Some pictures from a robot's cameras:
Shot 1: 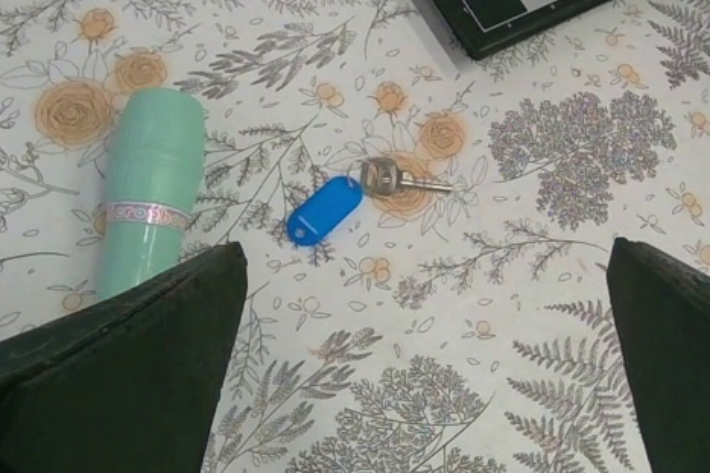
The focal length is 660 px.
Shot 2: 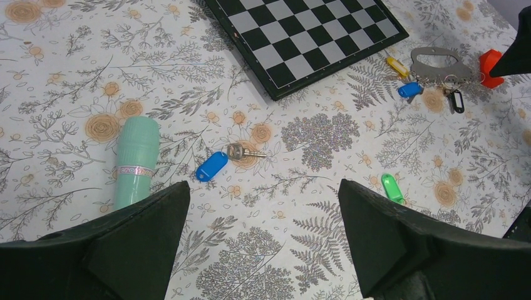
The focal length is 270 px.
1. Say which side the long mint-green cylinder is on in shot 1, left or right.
left
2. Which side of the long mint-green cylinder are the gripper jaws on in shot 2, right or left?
right
